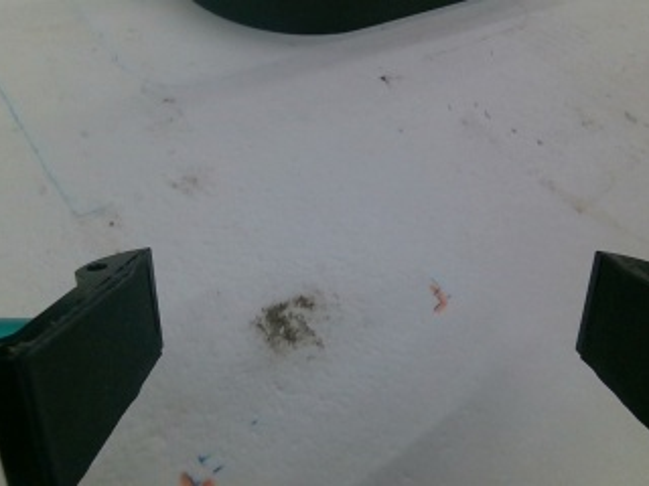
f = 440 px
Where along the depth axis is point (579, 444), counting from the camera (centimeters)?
13.6 cm.
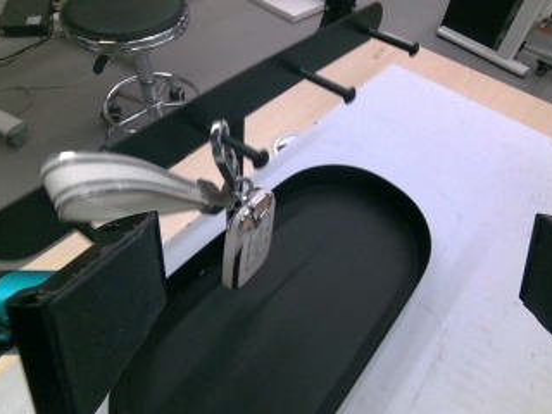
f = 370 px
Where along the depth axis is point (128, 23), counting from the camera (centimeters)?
96.8 cm.
